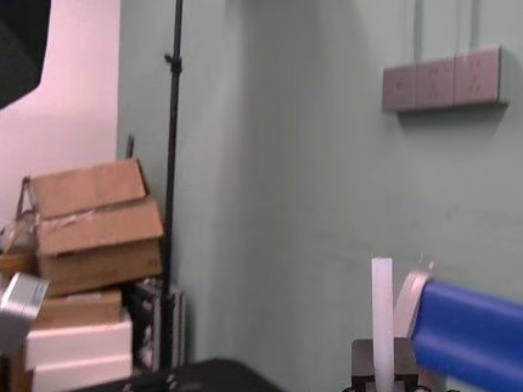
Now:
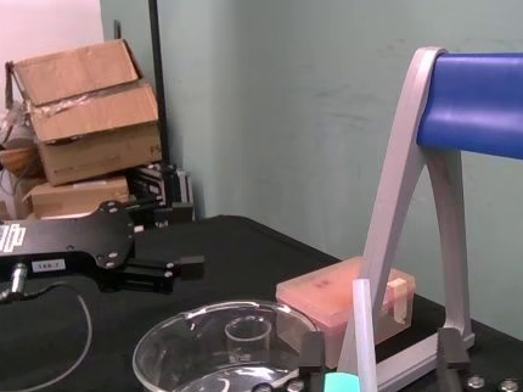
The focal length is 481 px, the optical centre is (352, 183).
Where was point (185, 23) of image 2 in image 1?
[197, 150]
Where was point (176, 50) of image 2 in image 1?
[185, 173]
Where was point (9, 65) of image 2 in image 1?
[26, 179]
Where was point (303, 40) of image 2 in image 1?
[306, 184]
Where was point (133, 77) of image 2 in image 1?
[141, 194]
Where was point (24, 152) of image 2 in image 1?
[23, 259]
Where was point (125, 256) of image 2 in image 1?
out of view
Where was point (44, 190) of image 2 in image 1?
hidden
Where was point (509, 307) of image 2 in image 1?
out of view
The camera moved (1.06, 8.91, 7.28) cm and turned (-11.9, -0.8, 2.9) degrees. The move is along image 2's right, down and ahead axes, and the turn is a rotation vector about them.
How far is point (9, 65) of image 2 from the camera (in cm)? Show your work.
Same point in image 1: (26, 179)
Lens distortion: too large to triangulate
Depth ≈ 153.9 cm
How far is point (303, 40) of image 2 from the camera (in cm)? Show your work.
Same point in image 1: (306, 184)
Lens distortion: small
Without the rotation = (306, 184) rotated by (11.9, 0.8, -2.9) degrees = (309, 85)
Parallax in y = 85 - 40 = 45 px
Pixels from centre = 85 - 183 = -98 px
Depth = (focal length · move down - pixels from centre · move ahead) / parallax = (481 · 8.91 - (-98) · 7.28) / 45 = (4285.71 - (-713.44)) / 45 = 4999.15 / 45 = 111.1 cm
